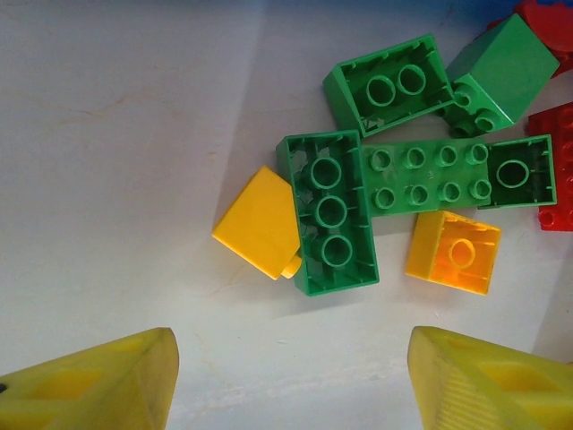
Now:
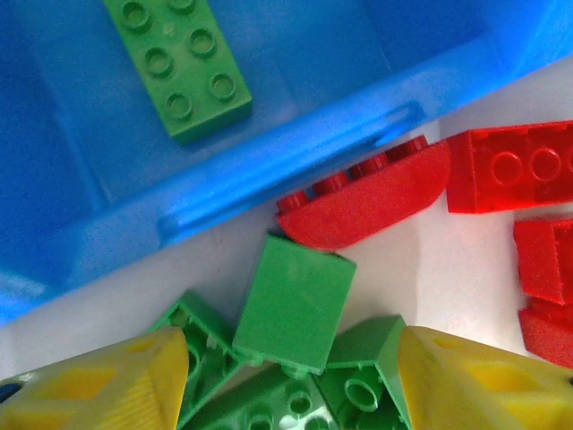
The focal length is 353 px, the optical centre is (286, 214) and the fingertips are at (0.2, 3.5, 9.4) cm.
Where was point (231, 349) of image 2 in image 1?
[450, 87]
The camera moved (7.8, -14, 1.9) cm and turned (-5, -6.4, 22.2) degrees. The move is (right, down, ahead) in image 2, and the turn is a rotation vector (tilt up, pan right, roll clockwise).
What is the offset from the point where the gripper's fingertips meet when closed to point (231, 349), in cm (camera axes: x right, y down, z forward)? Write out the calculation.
Match in image 1: (450, 87)
Lens distortion: small
Without the rotation = (450, 87) rotated by (5, 6.4, -22.2) degrees = (434, -23)
Shift in y = -23 - 349 = -372 px
Pixels from centre = -23 - 214 = -237 px
Depth = (focal length * move down - pixels from centre * move ahead) / shift = (353 * (-14) - (-237) * 1.9) / (-372) = (-4942 - (-450.3)) / (-372) = -4491.7 / (-372) = 12.1 cm
Right of the camera = (x - centre x) * depth / focal length = (231 - 286) * 12.1 / 353 = -1.9 cm
Down from the camera = (y - centre y) * depth / focal length = (349 - 214) * 12.1 / 353 = 4.6 cm
Offset = (right, down, depth) - fingertips = (-1.9, 4.6, 12.1) - (0.2, 3.5, 9.4) = (-2.1, 1.1, 2.7) cm
Would the fingertips close on that exact spot? no
